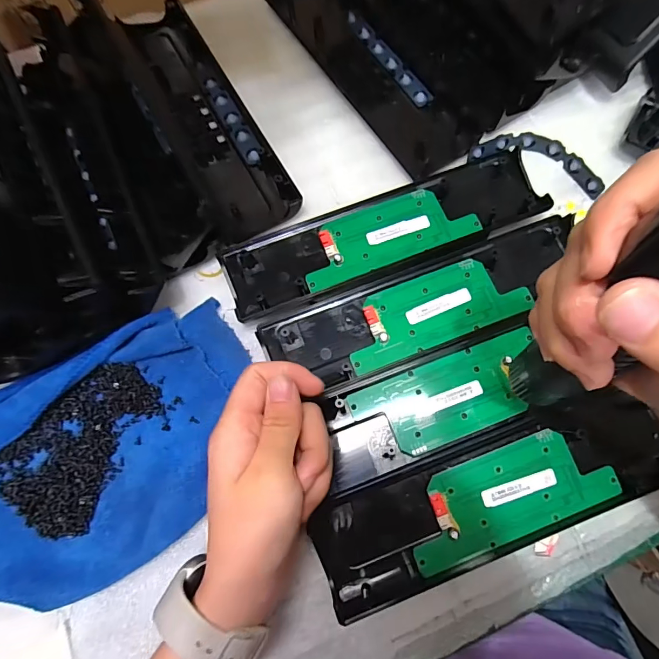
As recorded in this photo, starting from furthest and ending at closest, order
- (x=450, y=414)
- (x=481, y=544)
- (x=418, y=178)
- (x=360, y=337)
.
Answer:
(x=418, y=178)
(x=360, y=337)
(x=450, y=414)
(x=481, y=544)

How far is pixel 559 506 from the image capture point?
0.823 ft

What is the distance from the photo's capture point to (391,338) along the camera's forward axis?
0.300m

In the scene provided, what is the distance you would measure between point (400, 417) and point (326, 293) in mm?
106

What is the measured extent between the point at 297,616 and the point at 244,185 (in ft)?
1.039

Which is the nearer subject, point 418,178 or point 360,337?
point 360,337

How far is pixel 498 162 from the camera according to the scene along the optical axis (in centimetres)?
34.3

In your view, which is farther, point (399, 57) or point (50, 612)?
point (399, 57)

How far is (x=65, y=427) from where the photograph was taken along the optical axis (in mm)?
308

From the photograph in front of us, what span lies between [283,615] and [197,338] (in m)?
0.190

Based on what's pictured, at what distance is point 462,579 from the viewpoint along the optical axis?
25.4 cm

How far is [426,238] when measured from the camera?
32.5cm

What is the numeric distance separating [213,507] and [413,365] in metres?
0.155

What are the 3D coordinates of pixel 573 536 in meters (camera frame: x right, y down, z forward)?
(0.159, 0.135, 0.256)

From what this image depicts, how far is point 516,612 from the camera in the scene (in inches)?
9.68

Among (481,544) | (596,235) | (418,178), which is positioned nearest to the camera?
(596,235)

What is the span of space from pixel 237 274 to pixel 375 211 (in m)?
0.117

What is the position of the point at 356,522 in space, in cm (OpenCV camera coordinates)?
(1.8, 12.4, 26.6)

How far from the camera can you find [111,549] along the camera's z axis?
0.914 feet

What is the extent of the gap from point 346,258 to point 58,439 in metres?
0.235

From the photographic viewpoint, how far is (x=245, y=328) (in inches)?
12.80

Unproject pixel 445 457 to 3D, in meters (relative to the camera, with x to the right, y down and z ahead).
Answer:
(0.078, 0.086, 0.272)
